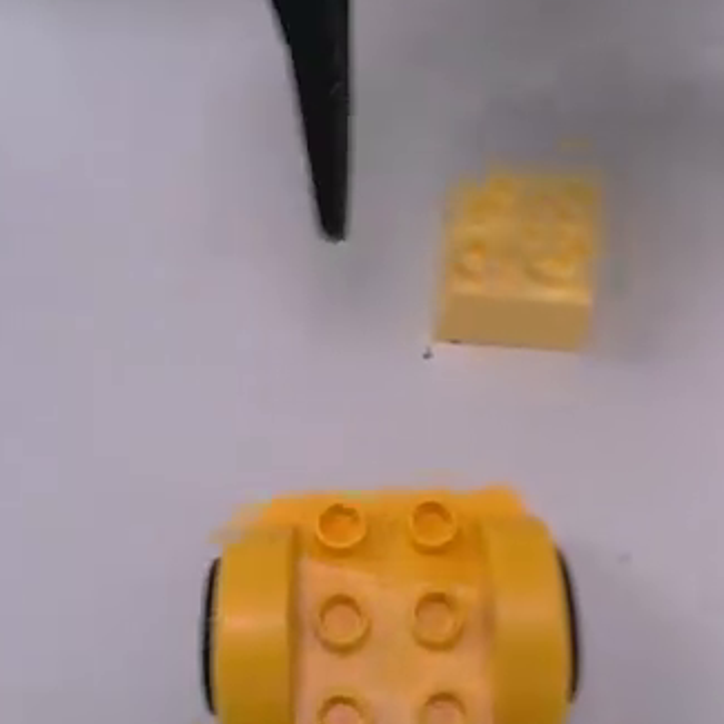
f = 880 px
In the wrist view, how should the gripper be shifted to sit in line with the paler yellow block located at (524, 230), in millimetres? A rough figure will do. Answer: The offset is 30 millimeters right and 10 millimeters up.
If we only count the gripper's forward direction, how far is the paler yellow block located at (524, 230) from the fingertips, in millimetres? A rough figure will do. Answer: 114 millimeters forward.
